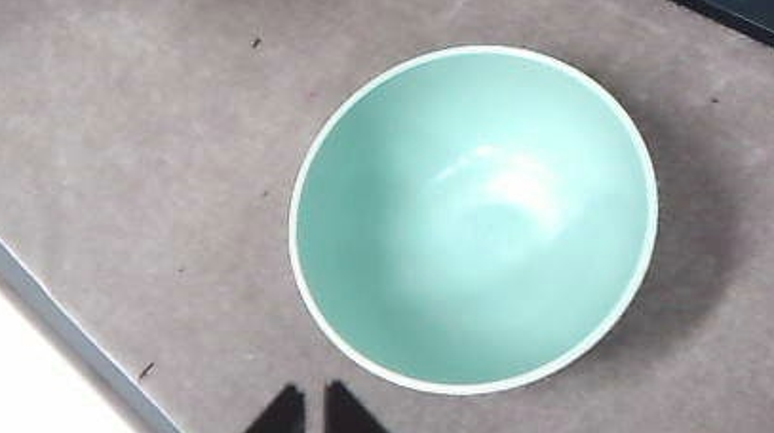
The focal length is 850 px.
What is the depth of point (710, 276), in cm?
29.8
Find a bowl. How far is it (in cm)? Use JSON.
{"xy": [476, 219], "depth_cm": 33.3}
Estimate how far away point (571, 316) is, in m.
0.289
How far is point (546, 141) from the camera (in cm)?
31.7
